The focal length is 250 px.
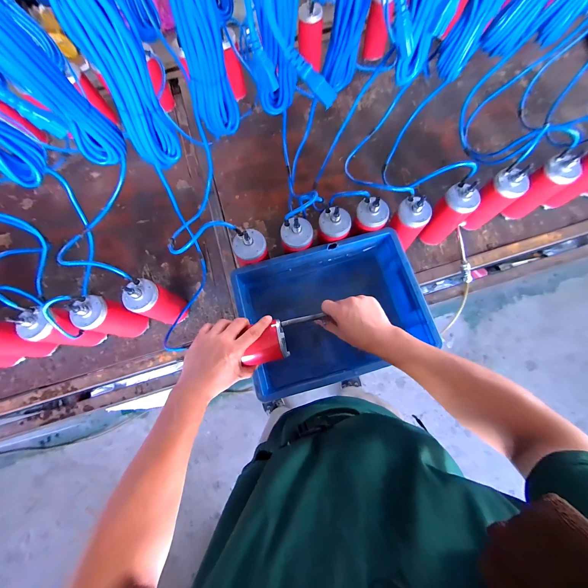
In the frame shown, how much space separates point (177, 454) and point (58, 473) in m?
1.51

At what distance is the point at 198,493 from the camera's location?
1.24 meters

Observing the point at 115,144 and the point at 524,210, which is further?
the point at 524,210

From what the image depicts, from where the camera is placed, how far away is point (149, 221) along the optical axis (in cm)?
78.5

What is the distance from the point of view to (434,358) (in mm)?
399

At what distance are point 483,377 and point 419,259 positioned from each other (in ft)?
1.39

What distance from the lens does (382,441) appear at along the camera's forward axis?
1.131 feet

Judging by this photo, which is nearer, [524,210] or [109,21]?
[109,21]

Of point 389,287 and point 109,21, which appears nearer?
point 109,21

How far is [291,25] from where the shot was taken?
346 mm

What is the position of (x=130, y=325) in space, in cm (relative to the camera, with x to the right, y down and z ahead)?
(-46.1, 9.0, 71.6)

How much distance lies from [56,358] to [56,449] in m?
1.17

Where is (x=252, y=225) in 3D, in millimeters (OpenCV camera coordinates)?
(-125, -208, 766)

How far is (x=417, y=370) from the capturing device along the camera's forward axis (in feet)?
1.32

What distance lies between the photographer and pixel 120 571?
0.28 meters

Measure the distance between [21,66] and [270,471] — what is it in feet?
1.97

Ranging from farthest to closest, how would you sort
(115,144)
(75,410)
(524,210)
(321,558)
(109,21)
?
1. (524,210)
2. (75,410)
3. (115,144)
4. (109,21)
5. (321,558)

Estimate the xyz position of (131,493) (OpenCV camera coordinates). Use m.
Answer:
(-0.206, 0.252, 0.320)

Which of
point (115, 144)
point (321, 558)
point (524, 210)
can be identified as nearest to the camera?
point (321, 558)

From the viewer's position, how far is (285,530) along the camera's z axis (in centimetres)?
24.0

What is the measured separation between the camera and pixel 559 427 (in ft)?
1.04

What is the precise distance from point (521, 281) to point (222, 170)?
1.70 metres

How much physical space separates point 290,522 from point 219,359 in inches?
9.49
